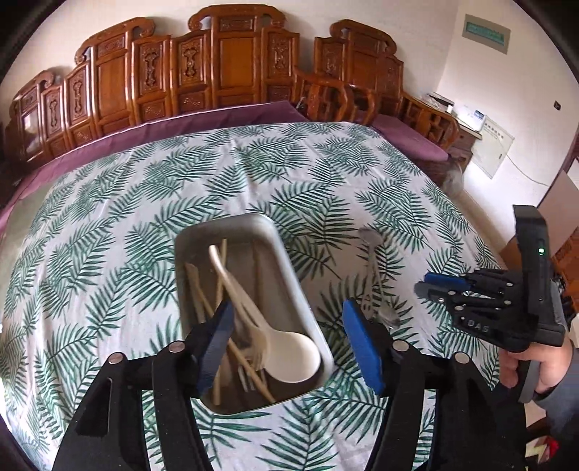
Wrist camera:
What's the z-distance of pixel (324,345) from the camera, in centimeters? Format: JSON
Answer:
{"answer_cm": 18.5}
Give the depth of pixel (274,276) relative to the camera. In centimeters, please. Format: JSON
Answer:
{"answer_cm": 27.6}
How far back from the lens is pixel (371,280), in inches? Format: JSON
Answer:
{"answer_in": 11.3}
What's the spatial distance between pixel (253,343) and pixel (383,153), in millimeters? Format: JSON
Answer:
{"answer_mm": 586}
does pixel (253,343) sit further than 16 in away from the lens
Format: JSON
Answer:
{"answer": false}
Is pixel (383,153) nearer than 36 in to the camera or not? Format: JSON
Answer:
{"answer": true}
